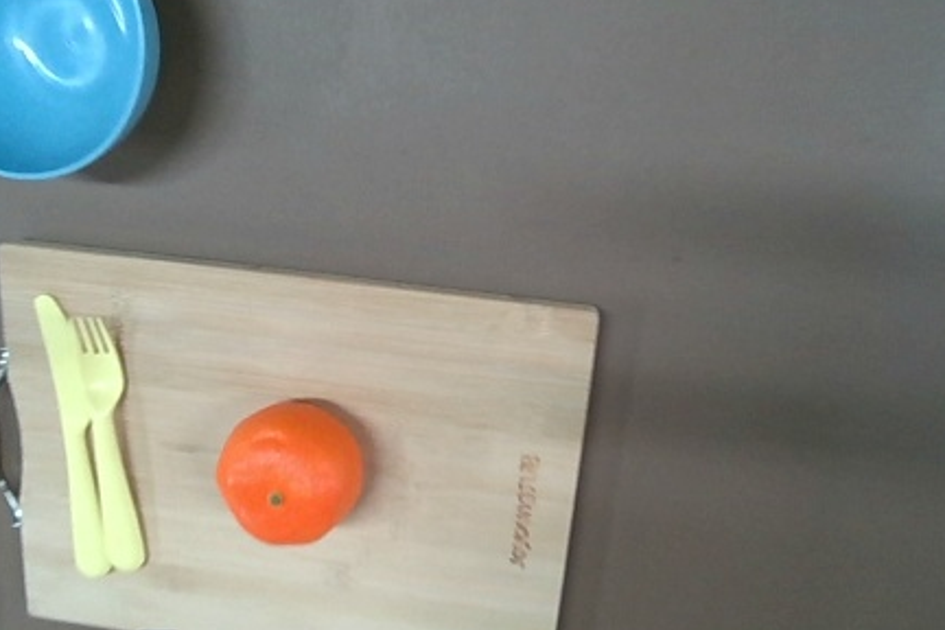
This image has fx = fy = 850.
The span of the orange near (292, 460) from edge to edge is 7.3 centimetres.
